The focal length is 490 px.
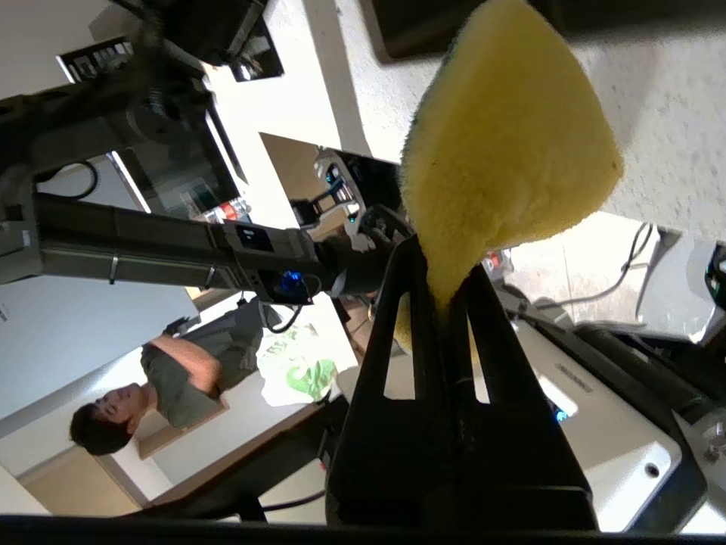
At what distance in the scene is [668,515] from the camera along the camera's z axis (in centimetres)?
37.8

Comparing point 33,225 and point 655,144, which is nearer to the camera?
point 655,144

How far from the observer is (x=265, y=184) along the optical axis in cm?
134.2

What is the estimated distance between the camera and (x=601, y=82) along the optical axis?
9.96 inches

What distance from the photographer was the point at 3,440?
2.840m

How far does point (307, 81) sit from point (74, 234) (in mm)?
355

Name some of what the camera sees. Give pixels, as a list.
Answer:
- sponge [507,151]
- person [166,378]

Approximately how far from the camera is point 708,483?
35.8 cm

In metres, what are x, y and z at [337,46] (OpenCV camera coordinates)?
(-0.025, -0.238, 0.517)

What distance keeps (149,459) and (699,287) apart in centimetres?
420.5

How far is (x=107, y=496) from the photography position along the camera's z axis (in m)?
3.235

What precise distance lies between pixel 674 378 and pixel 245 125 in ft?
3.066

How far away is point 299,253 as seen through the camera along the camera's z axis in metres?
0.601

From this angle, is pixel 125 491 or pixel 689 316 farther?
pixel 125 491

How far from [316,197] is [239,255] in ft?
7.241

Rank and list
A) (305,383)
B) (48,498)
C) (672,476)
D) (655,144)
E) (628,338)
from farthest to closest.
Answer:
(48,498) > (305,383) > (628,338) > (672,476) > (655,144)

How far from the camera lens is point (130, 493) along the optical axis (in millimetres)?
3367

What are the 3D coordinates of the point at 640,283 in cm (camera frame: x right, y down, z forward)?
(72.2, 2.9, 122.2)
